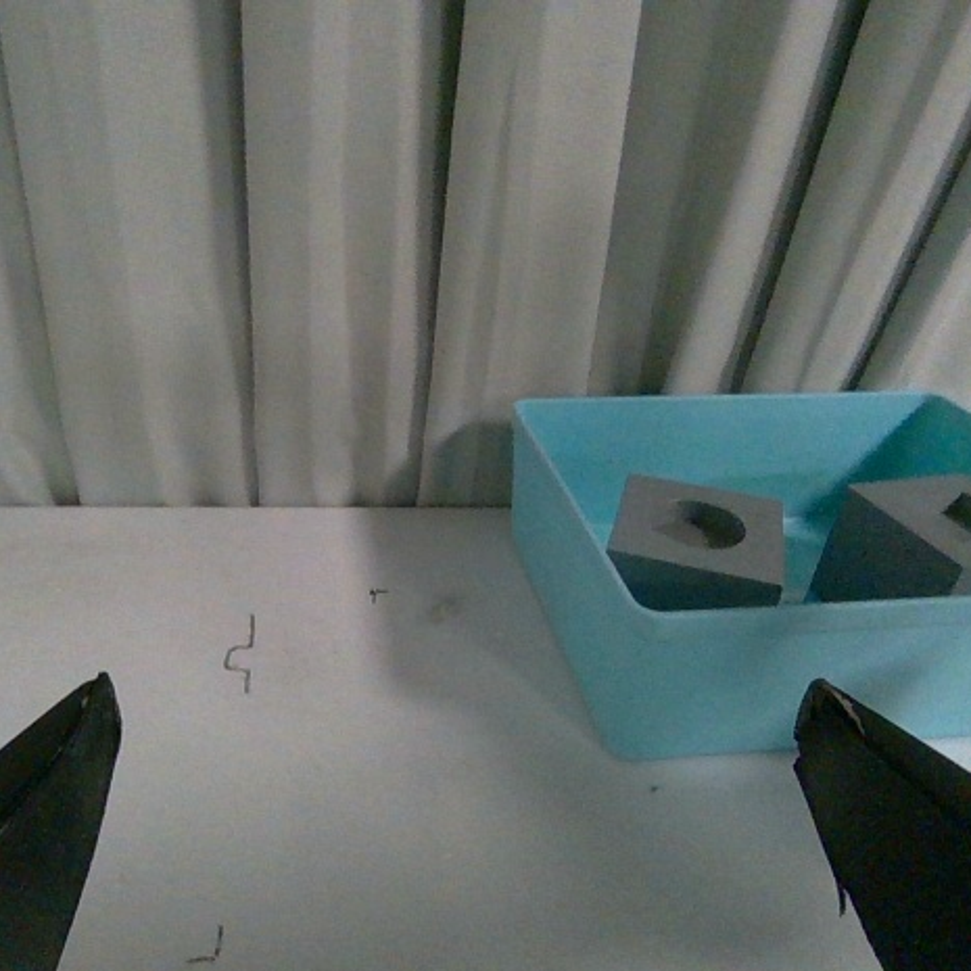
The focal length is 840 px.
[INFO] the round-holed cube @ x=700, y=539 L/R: right
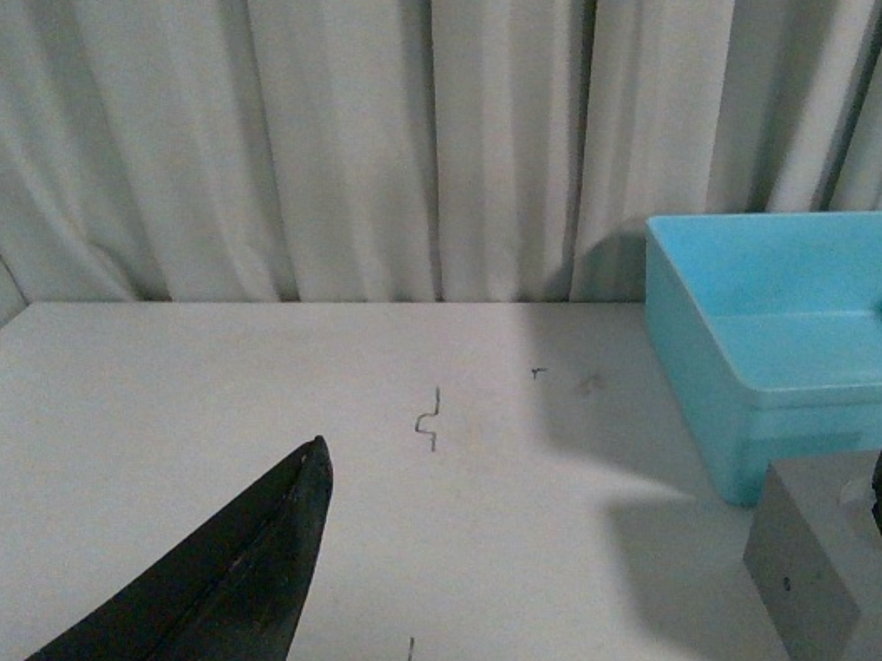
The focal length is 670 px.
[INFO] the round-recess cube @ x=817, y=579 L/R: right
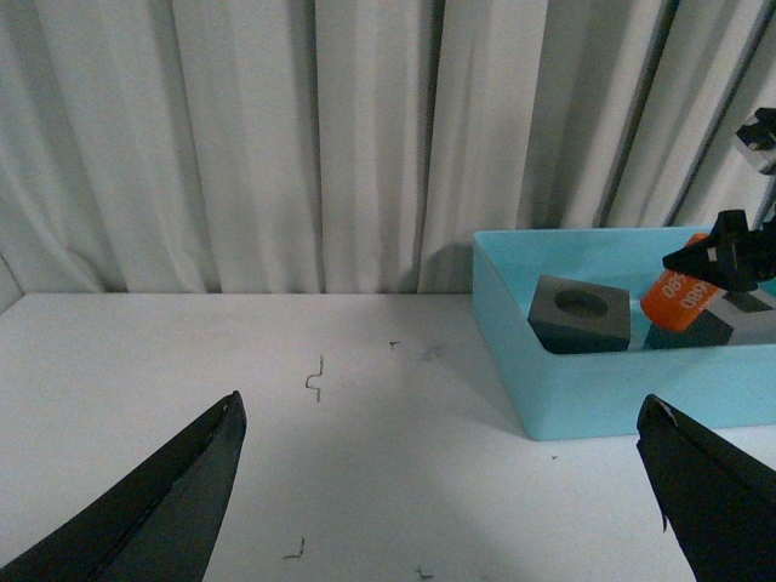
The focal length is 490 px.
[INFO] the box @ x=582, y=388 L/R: right
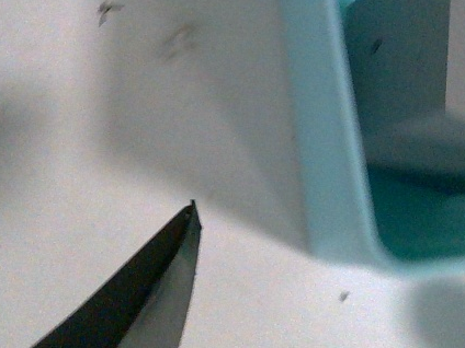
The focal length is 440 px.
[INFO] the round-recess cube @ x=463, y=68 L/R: right
